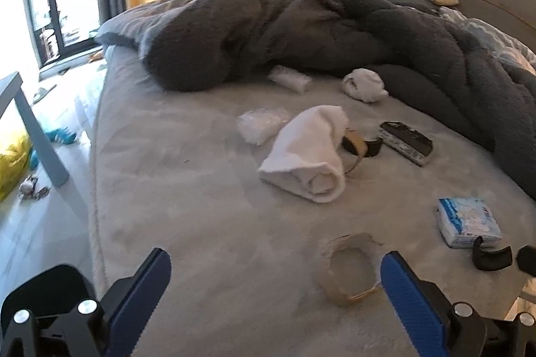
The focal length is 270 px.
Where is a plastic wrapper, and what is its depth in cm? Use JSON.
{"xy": [289, 77], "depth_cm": 38.9}
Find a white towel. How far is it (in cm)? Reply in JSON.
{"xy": [307, 158], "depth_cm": 21.4}
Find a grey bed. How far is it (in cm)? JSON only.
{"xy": [198, 201], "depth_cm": 21.8}
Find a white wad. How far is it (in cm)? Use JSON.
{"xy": [364, 84], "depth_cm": 38.4}
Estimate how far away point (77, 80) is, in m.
1.354
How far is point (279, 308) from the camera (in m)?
0.161
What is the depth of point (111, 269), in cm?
17.3
